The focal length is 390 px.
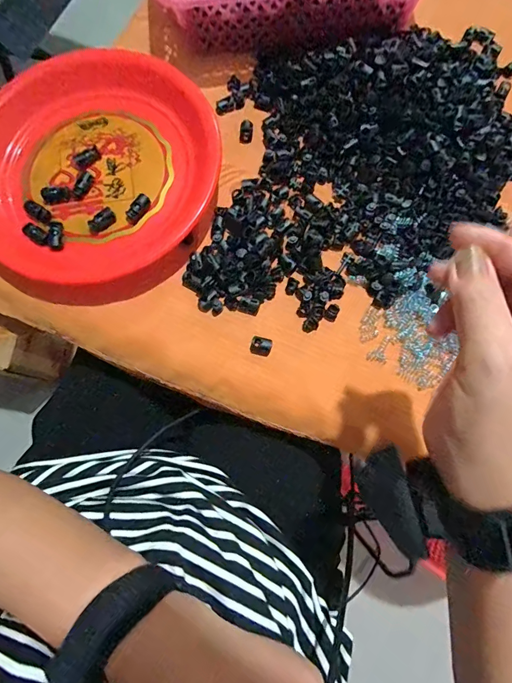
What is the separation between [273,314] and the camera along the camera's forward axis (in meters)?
0.384

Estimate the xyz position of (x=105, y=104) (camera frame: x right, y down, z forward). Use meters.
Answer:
(-0.168, -0.264, 0.438)

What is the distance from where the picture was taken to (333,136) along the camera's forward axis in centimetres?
41.2

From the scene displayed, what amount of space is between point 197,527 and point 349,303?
9.75 inches

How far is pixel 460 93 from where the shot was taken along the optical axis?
15.13 inches

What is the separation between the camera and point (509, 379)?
171 mm

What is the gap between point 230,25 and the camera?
0.431m

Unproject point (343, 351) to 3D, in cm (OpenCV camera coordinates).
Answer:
(8.5, 1.0, 37.3)

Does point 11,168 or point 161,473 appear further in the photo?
point 11,168

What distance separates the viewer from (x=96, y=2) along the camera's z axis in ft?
2.173

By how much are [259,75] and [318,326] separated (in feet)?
0.995

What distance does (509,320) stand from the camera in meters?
0.181

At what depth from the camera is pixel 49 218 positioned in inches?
15.71

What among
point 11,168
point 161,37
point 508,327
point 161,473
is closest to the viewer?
point 508,327

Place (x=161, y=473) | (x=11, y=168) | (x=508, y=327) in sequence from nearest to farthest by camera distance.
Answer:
(x=508, y=327) < (x=161, y=473) < (x=11, y=168)

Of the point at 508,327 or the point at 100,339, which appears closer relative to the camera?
the point at 508,327

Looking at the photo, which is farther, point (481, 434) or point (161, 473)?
point (161, 473)

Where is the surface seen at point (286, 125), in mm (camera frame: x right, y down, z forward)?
(34, -238, 429)

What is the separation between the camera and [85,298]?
0.375 meters

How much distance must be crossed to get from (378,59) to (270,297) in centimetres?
26.6

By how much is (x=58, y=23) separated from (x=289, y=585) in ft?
2.762

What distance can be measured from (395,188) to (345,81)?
0.125 m

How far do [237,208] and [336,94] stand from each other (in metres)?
0.159
